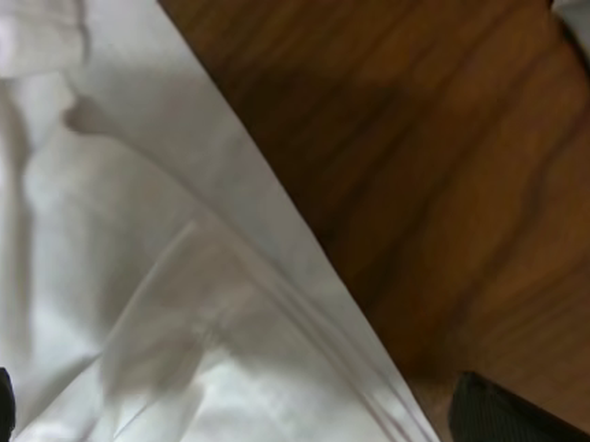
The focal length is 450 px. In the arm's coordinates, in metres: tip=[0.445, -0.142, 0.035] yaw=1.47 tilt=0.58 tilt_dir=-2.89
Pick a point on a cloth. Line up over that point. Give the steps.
Cloth: pixel (52, 233)
Where the gripper would land: (261, 372)
Offset right in the image ≈ -0.073 m
Offset up in the image ≈ 0.045 m
Image right, in the arm's axes = (cos(yaw), sin(yaw)) = (cos(1.47), sin(1.47)) = (0.101, 0.995)
Image up, in the arm's axes = (-sin(yaw), cos(yaw)) = (-0.995, 0.101)
Move = offset right × image right + offset up × image up = -0.073 × (0.101, 0.995) + 0.045 × (-0.995, 0.101) = (-0.052, -0.068) m
Goal = tip + move = (0.445, -0.142) + (-0.052, -0.068) = (0.393, -0.210) m
Length of the move = √((-0.052)² + (-0.068)²) = 0.086 m
Already lined up (within 0.02 m)? 0.086 ≥ 0.02, so no
